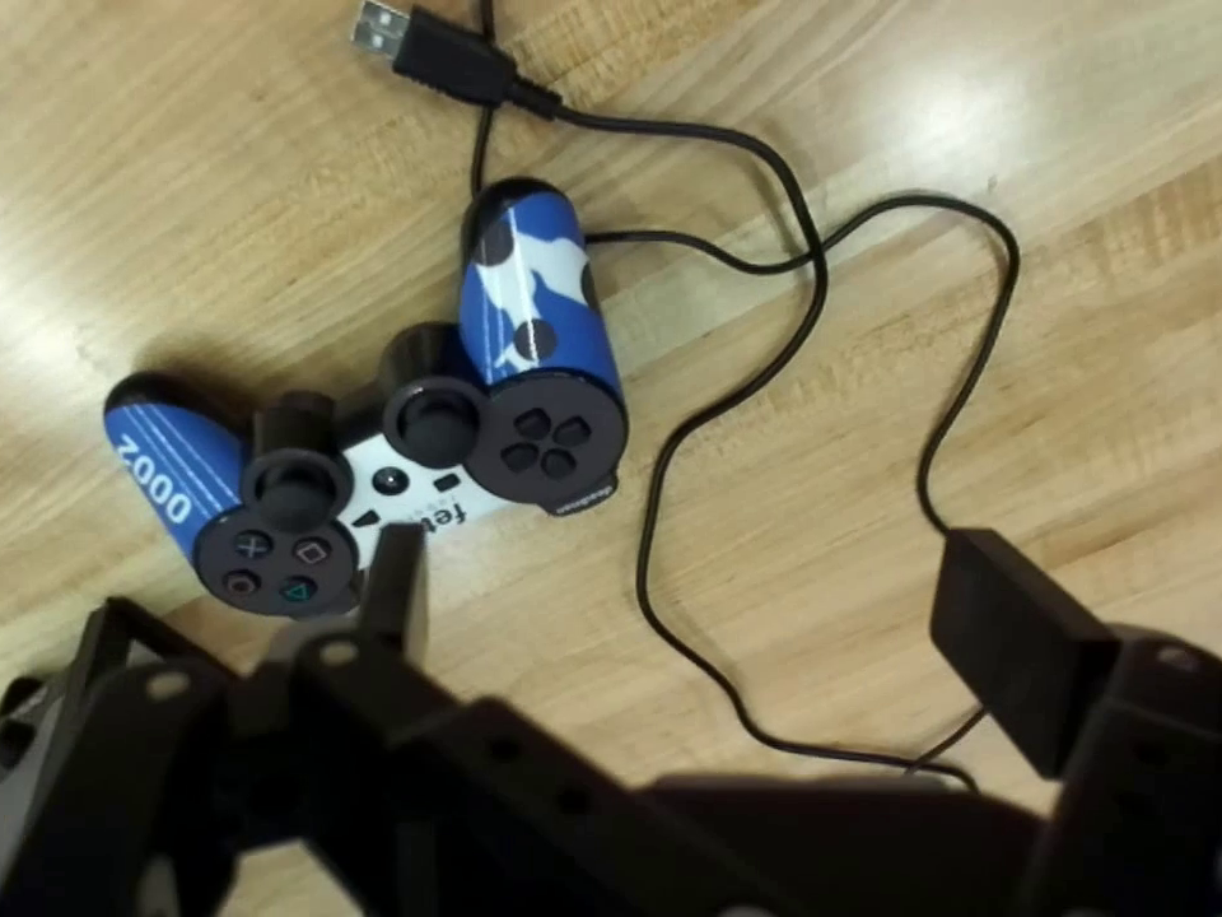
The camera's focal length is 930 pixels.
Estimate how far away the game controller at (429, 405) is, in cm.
25.6
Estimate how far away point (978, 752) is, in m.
0.396
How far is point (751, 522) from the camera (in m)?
0.333
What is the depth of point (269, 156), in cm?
26.2
